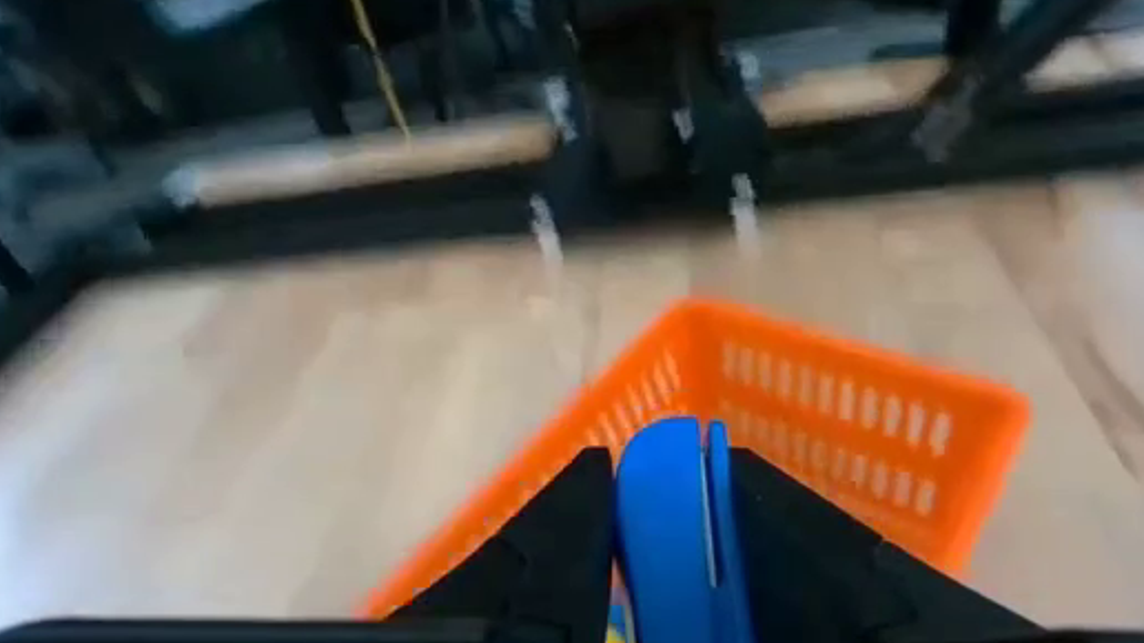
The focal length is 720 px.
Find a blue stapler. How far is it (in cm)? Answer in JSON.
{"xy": [670, 559], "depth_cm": 8.5}
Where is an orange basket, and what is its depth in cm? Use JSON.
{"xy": [890, 429], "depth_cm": 21.8}
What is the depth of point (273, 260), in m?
0.475
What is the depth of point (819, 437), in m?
0.239
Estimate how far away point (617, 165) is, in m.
0.407
